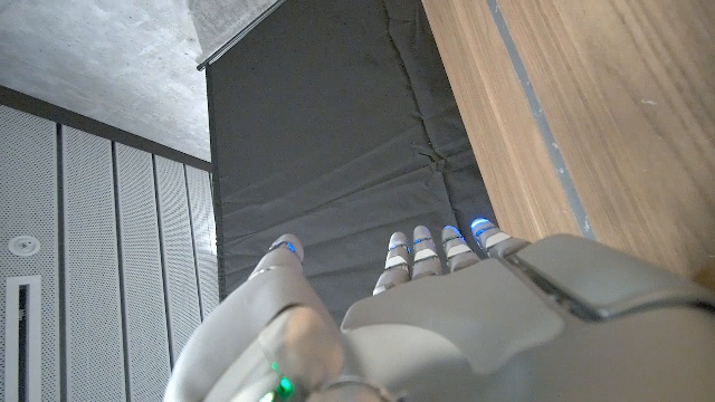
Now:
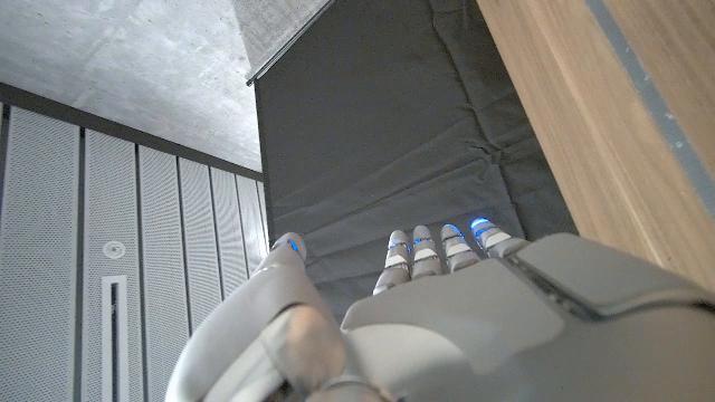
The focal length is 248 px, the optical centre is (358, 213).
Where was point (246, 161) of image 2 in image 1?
[198, 151]
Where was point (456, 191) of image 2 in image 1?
[404, 195]
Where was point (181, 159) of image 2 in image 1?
[118, 144]
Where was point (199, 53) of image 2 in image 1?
[139, 28]
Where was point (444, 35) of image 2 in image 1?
[398, 43]
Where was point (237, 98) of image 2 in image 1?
[186, 83]
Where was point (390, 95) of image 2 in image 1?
[346, 96]
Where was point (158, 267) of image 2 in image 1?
[84, 266]
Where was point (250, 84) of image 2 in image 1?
[201, 69]
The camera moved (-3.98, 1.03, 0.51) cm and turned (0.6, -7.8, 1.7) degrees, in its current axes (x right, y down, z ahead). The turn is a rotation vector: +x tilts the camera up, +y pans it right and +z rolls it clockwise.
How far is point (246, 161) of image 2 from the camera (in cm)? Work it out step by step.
Match in image 1: (198, 151)
Lens distortion: small
Corrected for the turn = (198, 151) rotated by (-0.6, 7.8, -1.7) degrees = (241, 162)
Disparity in x = 241 − 246 = -5 px, too small to triangulate
Depth ≈ 180.1 cm
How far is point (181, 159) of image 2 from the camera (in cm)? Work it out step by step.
Match in image 1: (118, 144)
Lens distortion: small
Corrected for the turn = (118, 144) rotated by (-0.6, 7.8, -1.7) degrees = (175, 160)
Disparity in x = 175 − 181 = -6 px, too small to triangulate
Depth ≈ 145.0 cm
